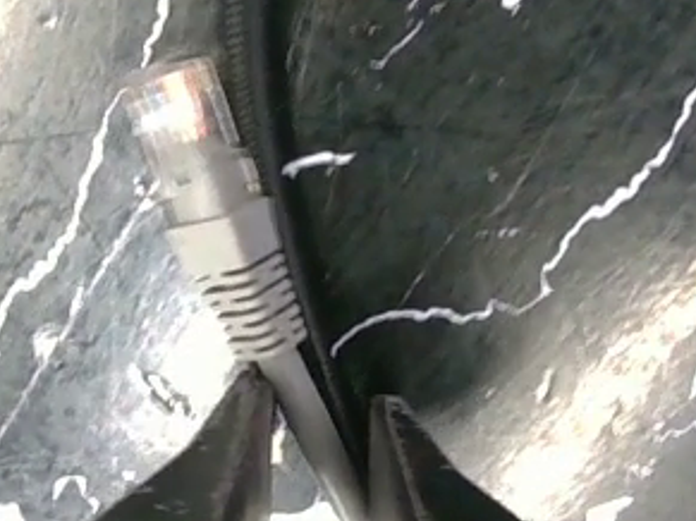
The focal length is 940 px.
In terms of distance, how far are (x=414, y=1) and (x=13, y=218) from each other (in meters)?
0.069

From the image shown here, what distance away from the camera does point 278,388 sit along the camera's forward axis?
143 mm

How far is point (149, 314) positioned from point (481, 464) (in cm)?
5.9

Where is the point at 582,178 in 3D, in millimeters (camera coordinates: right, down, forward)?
(34, -12, 137)

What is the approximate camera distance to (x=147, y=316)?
14.8cm

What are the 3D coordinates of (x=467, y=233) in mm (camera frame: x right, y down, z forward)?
(18, -4, 140)

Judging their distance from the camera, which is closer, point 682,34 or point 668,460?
point 682,34

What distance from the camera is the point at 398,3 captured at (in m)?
0.130

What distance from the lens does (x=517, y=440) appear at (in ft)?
0.497

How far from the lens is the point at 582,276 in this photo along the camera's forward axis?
0.466 feet

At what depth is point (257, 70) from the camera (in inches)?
5.18

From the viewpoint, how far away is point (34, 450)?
157mm

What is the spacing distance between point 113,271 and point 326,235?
1.33 inches

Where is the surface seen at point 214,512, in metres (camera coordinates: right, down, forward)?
(-0.013, 0.025, 0.092)

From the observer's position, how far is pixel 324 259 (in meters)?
0.143

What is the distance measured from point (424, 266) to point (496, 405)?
26mm

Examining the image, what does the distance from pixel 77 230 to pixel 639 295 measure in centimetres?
8.6

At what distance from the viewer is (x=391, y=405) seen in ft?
0.439
